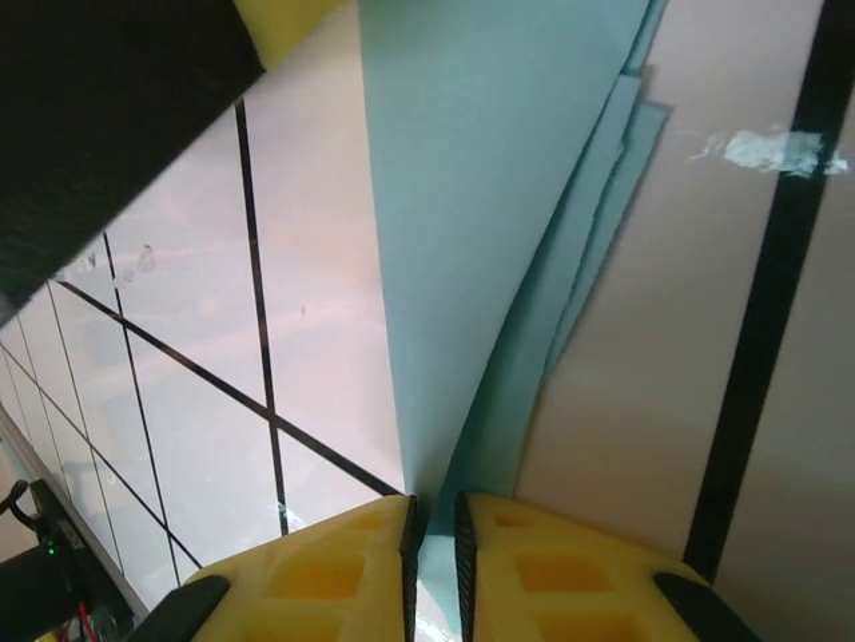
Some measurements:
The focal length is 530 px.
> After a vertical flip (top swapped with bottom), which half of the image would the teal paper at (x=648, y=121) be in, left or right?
right
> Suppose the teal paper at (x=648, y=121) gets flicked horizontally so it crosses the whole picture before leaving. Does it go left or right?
left
